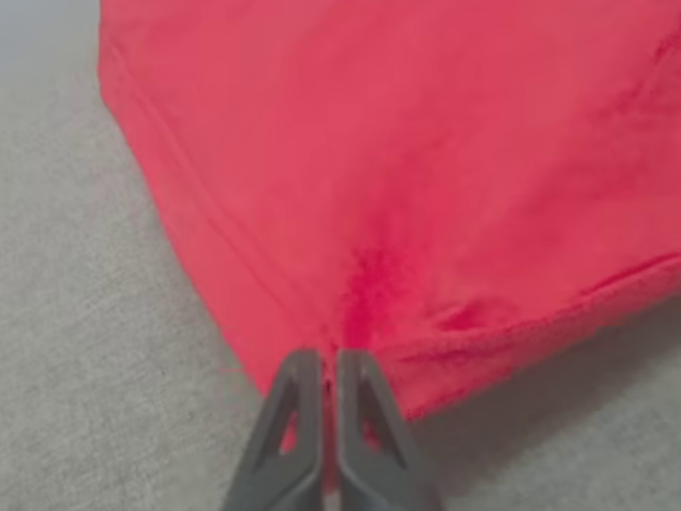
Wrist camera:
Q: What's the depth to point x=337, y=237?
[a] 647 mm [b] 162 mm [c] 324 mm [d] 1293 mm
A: b
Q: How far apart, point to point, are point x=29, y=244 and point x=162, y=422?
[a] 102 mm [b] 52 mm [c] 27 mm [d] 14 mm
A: a
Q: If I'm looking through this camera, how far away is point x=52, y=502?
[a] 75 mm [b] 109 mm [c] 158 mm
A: c
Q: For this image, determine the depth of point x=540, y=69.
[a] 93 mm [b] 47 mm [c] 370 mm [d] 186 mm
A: d
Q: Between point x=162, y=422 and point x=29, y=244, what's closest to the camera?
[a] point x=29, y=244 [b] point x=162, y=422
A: b
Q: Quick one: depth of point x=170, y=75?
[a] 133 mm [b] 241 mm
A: b
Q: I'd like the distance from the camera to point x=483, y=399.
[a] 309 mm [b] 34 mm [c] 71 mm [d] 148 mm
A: d
